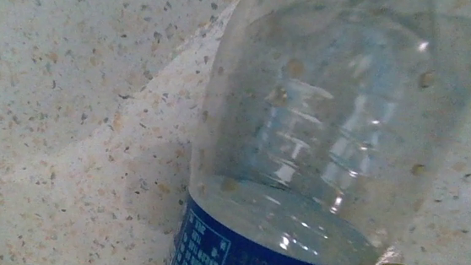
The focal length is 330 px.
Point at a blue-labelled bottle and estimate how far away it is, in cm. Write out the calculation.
Position in the image: (336, 100)
Endpoints: (194, 144), (421, 203)
Span in pixels = √((421 − 194)² + (203 − 144)²) = 235 px
Actual span ≈ 8.9 cm
Depth = focal length × actual span ÷ span in pixels = 330 × 8.9 ÷ 235 = 12.5 cm
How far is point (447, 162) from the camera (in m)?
0.119
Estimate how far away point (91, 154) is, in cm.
13.8
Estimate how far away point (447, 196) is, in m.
0.121
